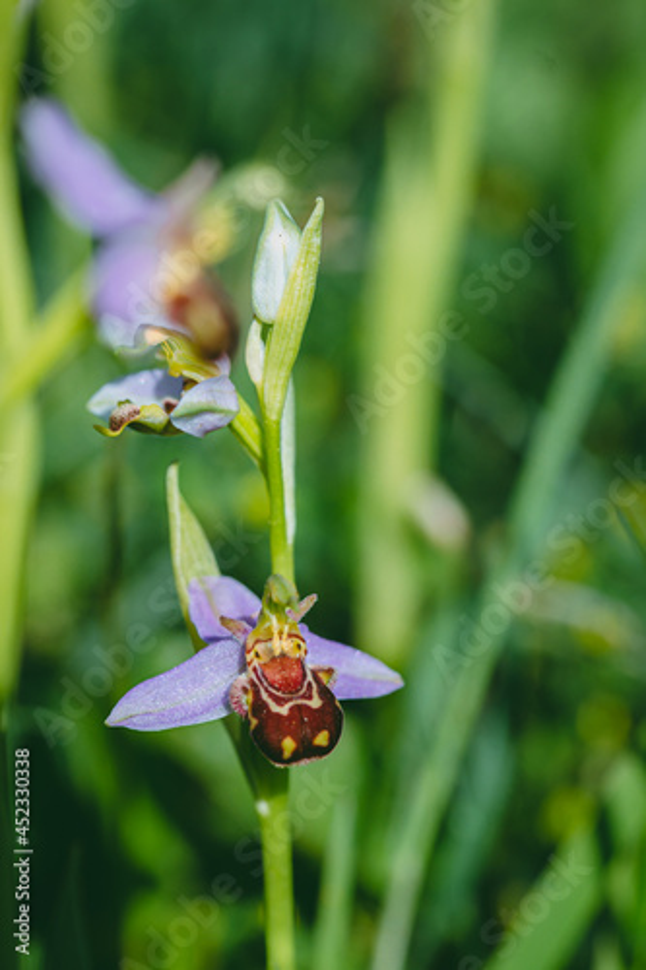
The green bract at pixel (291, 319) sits 16.3 centimeters from the camera.
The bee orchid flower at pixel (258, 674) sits 16.9 centimeters from the camera.
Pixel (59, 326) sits 23.5 centimeters from the camera.
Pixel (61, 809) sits 23.8 centimeters from the camera.
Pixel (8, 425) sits 22.8 centimeters from the camera.
